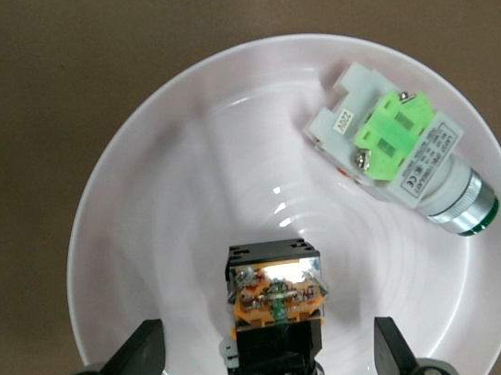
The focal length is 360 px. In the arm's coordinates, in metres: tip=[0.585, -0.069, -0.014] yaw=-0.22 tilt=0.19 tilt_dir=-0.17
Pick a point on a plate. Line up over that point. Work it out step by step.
Plate: at (211, 168)
Going straight down, the gripper lands at: (268, 324)
Error right in the image ≈ -0.022 m
Error up in the image ≈ 0.073 m
Image right, in the arm's axes = (cos(yaw), sin(yaw)) = (cos(-0.22), sin(-0.22)) = (0.976, -0.218)
Image up, in the arm's axes = (-sin(yaw), cos(yaw)) = (0.218, 0.976)
Move = error right × image right + error up × image up = -0.022 × (0.976, -0.218) + 0.073 × (0.218, 0.976) = (-0.006, 0.076) m
New position = tip + move = (0.585, -0.069) + (-0.006, 0.076) = (0.579, 0.007) m
Length of the move = √((-0.006)² + 0.076²) = 0.076 m
Lined up already (within 0.02 m)? 0.076 ≥ 0.02, so no
